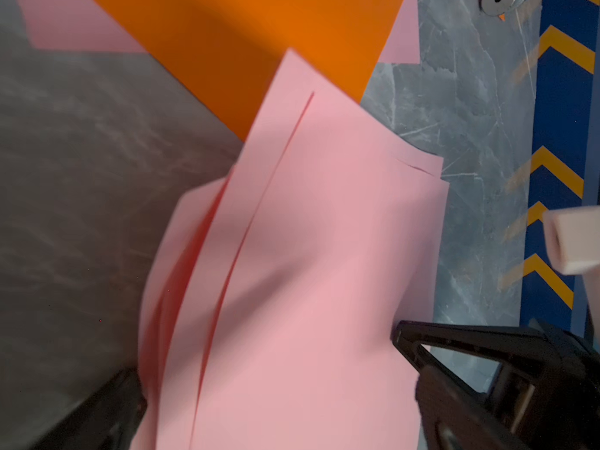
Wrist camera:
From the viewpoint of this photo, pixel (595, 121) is 447 millimetres away.
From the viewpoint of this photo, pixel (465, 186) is 278 millimetres away.
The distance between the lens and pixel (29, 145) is 71 millimetres.
